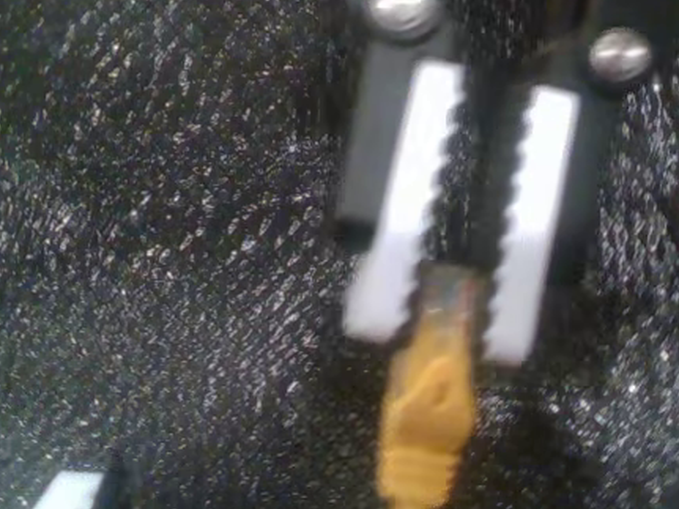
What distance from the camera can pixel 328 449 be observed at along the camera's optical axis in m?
0.38

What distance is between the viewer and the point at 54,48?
0.42 m

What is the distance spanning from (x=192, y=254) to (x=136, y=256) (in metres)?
0.02

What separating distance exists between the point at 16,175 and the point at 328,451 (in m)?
0.17

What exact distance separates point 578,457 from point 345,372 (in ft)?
0.32

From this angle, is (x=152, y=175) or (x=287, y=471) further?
(x=152, y=175)

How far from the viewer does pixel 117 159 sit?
0.41m

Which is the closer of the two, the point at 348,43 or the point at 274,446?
the point at 274,446

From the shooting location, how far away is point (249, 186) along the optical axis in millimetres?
403

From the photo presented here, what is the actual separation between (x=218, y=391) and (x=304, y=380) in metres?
0.04

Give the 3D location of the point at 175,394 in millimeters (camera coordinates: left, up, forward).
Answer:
(65, -56, 387)

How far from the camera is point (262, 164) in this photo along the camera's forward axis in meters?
0.40

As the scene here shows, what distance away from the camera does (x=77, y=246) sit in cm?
40.5

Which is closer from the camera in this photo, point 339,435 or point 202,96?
point 339,435

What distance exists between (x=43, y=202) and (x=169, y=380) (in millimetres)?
93

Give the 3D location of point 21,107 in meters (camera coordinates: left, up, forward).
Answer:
(0.135, 0.062, 0.421)

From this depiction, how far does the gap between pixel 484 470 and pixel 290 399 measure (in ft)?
0.27

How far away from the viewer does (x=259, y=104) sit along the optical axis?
41.0 cm

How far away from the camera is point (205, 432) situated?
0.38m

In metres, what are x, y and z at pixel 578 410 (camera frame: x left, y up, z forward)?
(-0.093, -0.061, 0.369)

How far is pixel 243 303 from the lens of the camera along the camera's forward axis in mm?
393
